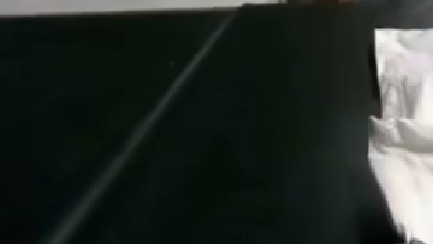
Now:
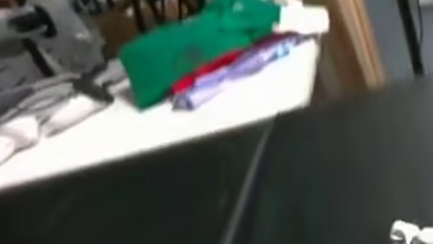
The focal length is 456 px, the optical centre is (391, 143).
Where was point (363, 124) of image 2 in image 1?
[328, 26]
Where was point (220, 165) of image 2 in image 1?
[175, 37]
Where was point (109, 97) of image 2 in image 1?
out of view
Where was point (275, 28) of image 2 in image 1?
out of view
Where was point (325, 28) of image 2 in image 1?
out of view
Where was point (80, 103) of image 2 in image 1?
out of view
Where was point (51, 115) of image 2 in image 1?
out of view
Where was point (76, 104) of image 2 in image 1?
out of view
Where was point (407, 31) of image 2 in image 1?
out of view
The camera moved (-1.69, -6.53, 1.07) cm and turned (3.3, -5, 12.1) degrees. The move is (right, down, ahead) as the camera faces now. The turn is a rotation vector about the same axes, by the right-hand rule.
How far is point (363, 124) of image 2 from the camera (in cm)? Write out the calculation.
In image 1: (328, 26)
Lens distortion: small
With the camera's turn undone = (328, 26) rotated by (-3.3, 5, -12.1) degrees = (349, 66)
Shift in y = 66 - 124 = -58 px
Pixels from centre = 66 - 143 = -77 px
Depth = (focal length * move down - pixels from centre * move ahead) / shift = (456 * (-6.53) - (-77) * 1.07) / (-58) = (-2977.68 - (-82.39)) / (-58) = -2895.29 / (-58) = 49.9 cm
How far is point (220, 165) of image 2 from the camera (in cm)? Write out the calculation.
In image 1: (175, 37)
Lens distortion: small
With the camera's turn undone = (175, 37) rotated by (-3.3, 5, -12.1) degrees = (210, 109)
Shift in y = 109 - 165 = -56 px
Pixels from centre = 109 - 143 = -34 px
Depth = (focal length * move down - pixels from centre * move ahead) / shift = (456 * (-6.53) - (-34) * 1.07) / (-56) = (-2977.68 - (-36.38)) / (-56) = -2941.3 / (-56) = 52.5 cm
